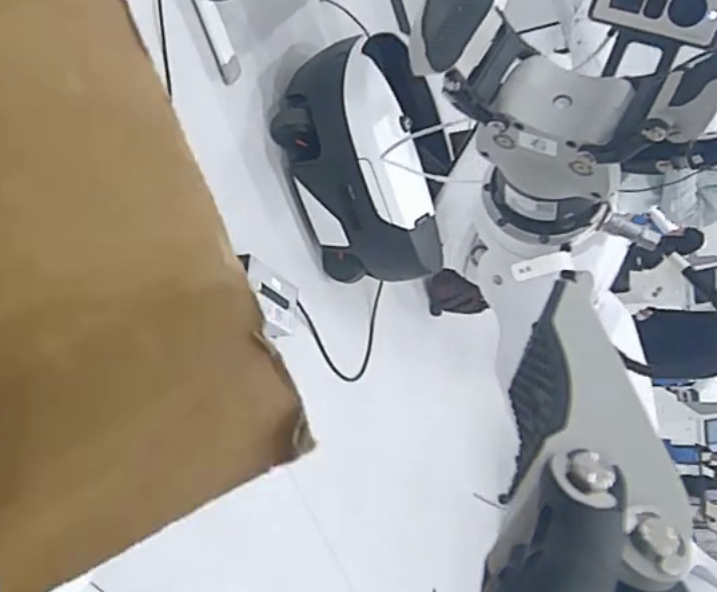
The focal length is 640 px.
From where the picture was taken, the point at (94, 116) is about 0.13 metres away.
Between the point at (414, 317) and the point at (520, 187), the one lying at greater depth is the point at (414, 317).
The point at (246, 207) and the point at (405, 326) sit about 1.12 metres from each other.
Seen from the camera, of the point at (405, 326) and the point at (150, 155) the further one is the point at (405, 326).
